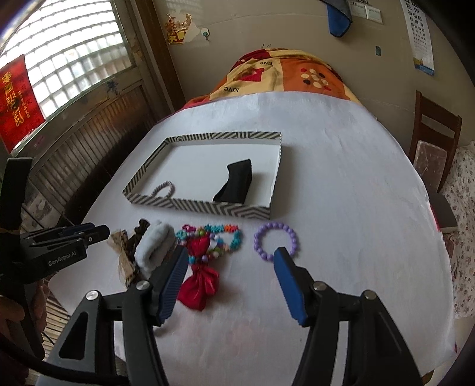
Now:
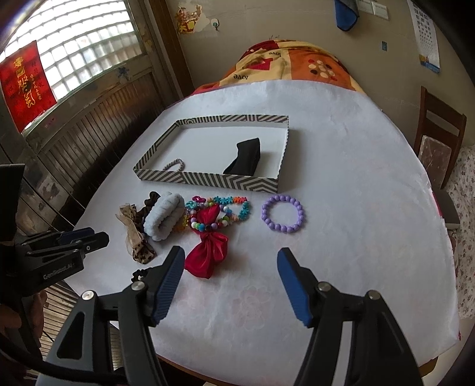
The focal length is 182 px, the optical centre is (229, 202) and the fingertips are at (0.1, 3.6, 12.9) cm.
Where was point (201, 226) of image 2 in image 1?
[191, 259]
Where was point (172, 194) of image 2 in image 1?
[161, 224]
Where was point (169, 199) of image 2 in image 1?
[158, 229]
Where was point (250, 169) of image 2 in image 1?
[241, 195]
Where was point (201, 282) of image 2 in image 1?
[194, 313]
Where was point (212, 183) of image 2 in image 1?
[202, 210]
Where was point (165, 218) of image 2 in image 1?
[156, 249]
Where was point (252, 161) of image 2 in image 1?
[243, 185]
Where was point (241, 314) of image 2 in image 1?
[234, 345]
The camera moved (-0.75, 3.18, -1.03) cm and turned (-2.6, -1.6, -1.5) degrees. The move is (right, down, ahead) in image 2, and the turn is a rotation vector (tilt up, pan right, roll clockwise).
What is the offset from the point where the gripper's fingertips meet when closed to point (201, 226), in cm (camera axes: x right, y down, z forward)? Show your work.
In image 1: (191, 259)
Lens distortion: too large to triangulate
Depth by eye ≈ 24.9 cm
Right of the camera = (x - centre x) * depth / focal length = (201 - 229) * 24.9 / 182 = -3.8 cm
Down from the camera = (y - centre y) * depth / focal length = (226 - 202) * 24.9 / 182 = 3.3 cm
Offset = (right, down, depth) - fingertips = (-3.8, 3.3, 24.9) - (0.1, 3.6, 12.9) = (-3.9, -0.3, 12.0) cm
Would closing now pinch that exact spot? no
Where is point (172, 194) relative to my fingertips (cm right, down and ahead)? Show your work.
In image 1: (161, 224)
Lens distortion: small
Corrected for the turn = (161, 224) rotated by (2.6, 1.6, 1.5) degrees = (167, 214)
Disparity in y = 214 - 194 = 20 px
Pixels from centre = 214 - 202 = 12 px
Depth = (focal length * move down - pixels from centre * move ahead) / disparity = (182 * 3.18 - 12 * (-1.03)) / 20 = (578.76 - (-12.36)) / 20 = 591.12 / 20 = 29.6 cm
Right of the camera ≈ -9.6 cm
Down from the camera ≈ -1.3 cm
Offset = (right, down, depth) - fingertips = (-9.6, -1.3, 29.6) - (0.1, 3.6, 12.9) = (-9.7, -4.9, 16.7) cm
Would closing now pinch that exact spot? no
